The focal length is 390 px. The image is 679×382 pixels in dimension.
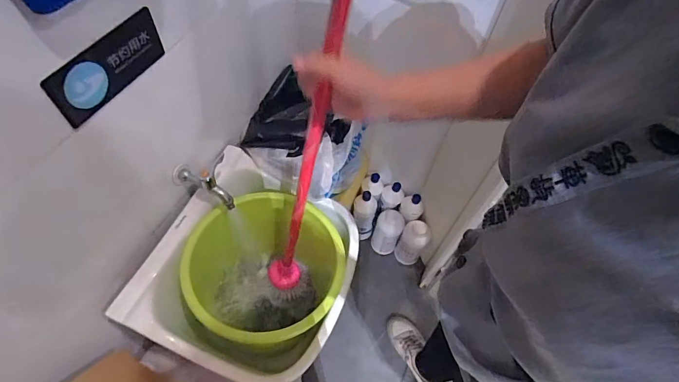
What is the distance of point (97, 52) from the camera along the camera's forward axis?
50.3 centimetres

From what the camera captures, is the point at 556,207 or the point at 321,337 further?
the point at 321,337

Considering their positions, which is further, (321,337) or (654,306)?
(321,337)

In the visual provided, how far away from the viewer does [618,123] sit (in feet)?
0.68

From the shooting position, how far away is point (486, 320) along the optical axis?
408 millimetres

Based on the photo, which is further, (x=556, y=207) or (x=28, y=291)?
(x=28, y=291)

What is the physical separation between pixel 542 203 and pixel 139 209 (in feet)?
2.33

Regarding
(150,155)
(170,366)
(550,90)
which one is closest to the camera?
(550,90)

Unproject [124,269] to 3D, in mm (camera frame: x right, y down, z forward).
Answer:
(-406, 149, 734)

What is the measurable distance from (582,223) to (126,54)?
58.6 cm

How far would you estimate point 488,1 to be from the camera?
72.5 centimetres

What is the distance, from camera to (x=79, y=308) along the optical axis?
0.66m

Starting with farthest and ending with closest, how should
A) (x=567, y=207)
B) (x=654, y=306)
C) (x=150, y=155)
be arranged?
1. (x=150, y=155)
2. (x=567, y=207)
3. (x=654, y=306)

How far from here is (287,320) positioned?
910 mm

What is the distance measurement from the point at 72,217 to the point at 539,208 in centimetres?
65.7

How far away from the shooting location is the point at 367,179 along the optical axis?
1.27 m

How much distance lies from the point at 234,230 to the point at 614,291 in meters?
0.76

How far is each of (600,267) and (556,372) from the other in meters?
0.09

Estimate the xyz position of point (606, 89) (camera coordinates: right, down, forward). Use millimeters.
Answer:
(156, -59, 226)

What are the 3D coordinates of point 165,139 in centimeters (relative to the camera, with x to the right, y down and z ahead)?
(-33.8, -10.1, 75.5)

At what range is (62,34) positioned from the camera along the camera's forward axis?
18.32 inches

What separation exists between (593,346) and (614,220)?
7.1 cm

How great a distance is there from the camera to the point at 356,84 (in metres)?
0.46
